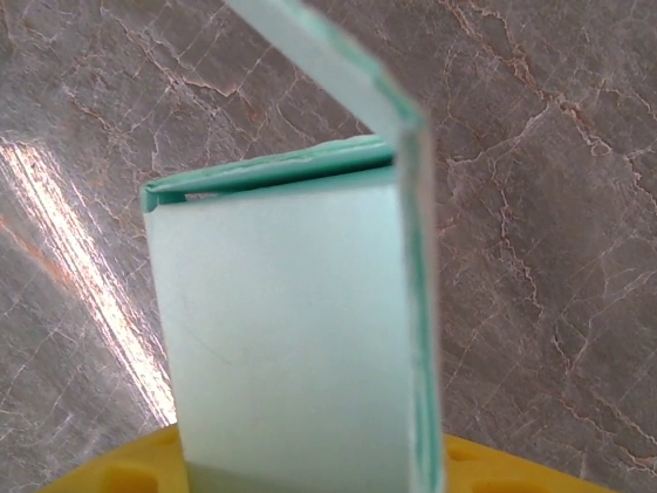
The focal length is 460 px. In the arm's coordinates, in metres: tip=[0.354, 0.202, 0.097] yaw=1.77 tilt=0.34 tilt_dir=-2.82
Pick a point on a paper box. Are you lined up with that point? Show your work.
Paper box: pixel (288, 351)
Spot straight below the gripper: (329, 449)
Offset right in the picture: about -0.004 m
Offset up in the picture: about 0.028 m
Picture right, in the arm's axes = (cos(yaw), sin(yaw)) = (cos(1.77), sin(1.77)) = (-0.198, 0.980)
Picture up, in the arm's axes = (-sin(yaw), cos(yaw)) = (-0.980, -0.198)
Move = offset right * picture right + offset up * picture up = -0.004 * (-0.198, 0.980) + 0.028 * (-0.980, -0.198) = (-0.027, -0.009) m
New position = tip + move = (0.354, 0.202) + (-0.027, -0.009) = (0.327, 0.193) m
Length of the move = sqrt((-0.027)^2 + (-0.009)^2) = 0.028 m
Lined up (within 0.02 m)? 0.028 >= 0.02, so no
